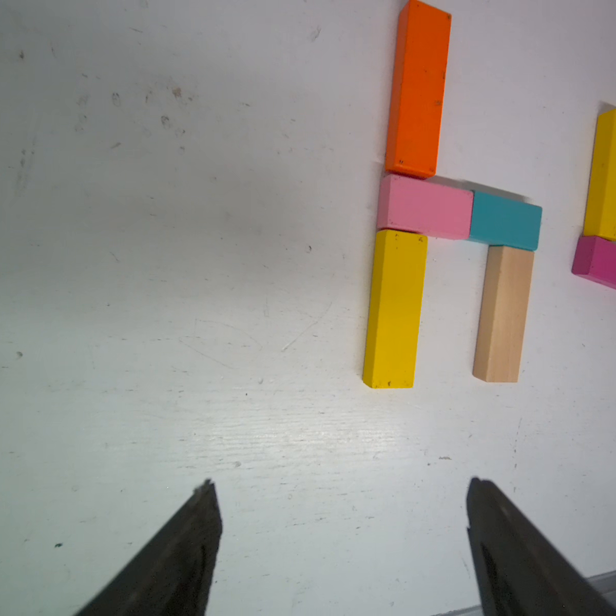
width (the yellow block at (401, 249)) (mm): 32
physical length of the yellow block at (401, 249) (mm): 88
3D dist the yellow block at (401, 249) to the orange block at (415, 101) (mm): 79
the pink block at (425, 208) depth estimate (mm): 205
